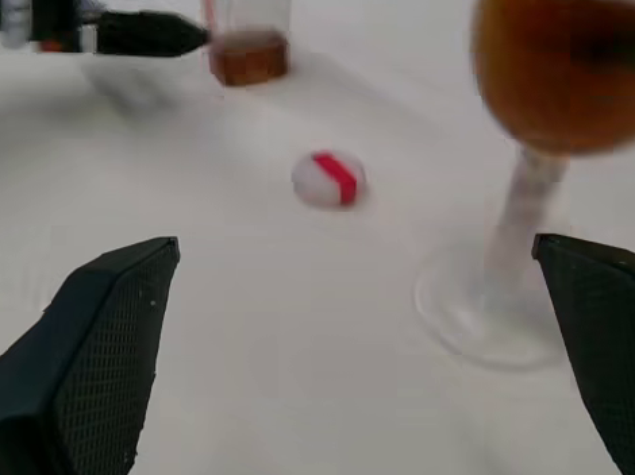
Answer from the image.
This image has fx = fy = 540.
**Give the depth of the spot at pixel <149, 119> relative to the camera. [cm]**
Around 35.0 centimetres.

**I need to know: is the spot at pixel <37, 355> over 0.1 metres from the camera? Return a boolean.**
false

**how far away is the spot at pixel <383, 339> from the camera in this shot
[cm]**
About 22.2 centimetres from the camera.

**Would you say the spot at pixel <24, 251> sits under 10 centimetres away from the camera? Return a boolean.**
false

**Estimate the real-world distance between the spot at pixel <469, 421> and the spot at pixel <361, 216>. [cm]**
Around 11.8 centimetres, point to point.

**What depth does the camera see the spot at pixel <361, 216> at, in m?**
Looks like 0.278 metres.

